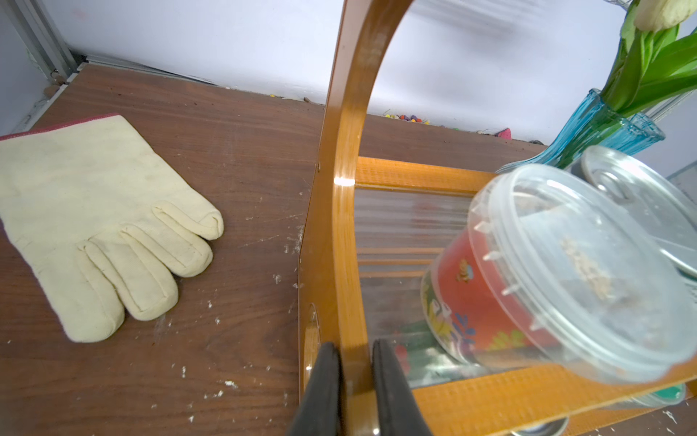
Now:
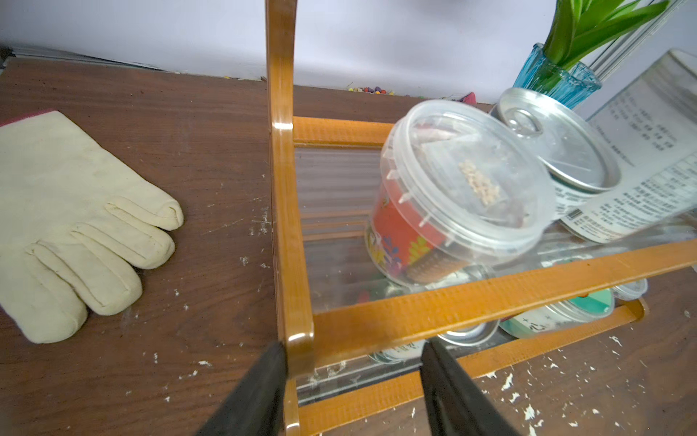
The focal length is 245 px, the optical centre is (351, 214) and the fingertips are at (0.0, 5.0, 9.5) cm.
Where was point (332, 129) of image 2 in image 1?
[383, 170]
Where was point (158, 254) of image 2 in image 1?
[197, 263]
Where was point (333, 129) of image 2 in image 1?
[384, 170]
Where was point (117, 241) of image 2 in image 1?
[160, 245]
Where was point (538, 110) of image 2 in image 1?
[622, 172]
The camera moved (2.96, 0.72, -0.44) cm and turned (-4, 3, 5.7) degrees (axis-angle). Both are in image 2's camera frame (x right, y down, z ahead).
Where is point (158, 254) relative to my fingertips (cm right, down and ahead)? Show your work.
Same point in image 1: (197, 263)
Lens distortion: small
Corrected for the turn = (197, 263) rotated by (4, -3, -5.7) degrees = (186, 263)
Shift in x = 186 - 158 = 28 px
Pixels from centre = 186 - 351 = -165 px
Depth = (focal length * move right - pixels from centre * move ahead) / shift = (245 * 2.96 - (-165) * (-0.44)) / 28 = (725.2 - 72.6) / 28 = 652.6 / 28 = 23.3 cm
Right of the camera ~ -18.4 cm
Down from the camera ~ 3.5 cm
Offset = (right, down, depth) - fingertips = (-18.4, 3.5, 23.3) - (0.0, 5.0, 9.5) = (-18.4, -1.5, 13.8) cm
Between the fingers? no
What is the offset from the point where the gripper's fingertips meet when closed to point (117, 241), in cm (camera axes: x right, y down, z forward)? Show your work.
Same point in image 1: (160, 245)
Lens distortion: small
Corrected for the turn = (160, 245) rotated by (4, -3, -5.7) degrees = (144, 249)
Shift in x = 144 - 117 = 27 px
Pixels from centre = 144 - 351 = -207 px
Depth = (focal length * move right - pixels from centre * move ahead) / shift = (245 * 2.96 - (-207) * (-0.44)) / 27 = (725.2 - 91.08) / 27 = 634.12 / 27 = 23.5 cm
Right of the camera ~ -22.5 cm
Down from the camera ~ 2.4 cm
Offset = (right, down, depth) - fingertips = (-22.5, 2.4, 23.5) - (0.0, 5.0, 9.5) = (-22.5, -2.6, 14.0) cm
Between the fingers? no
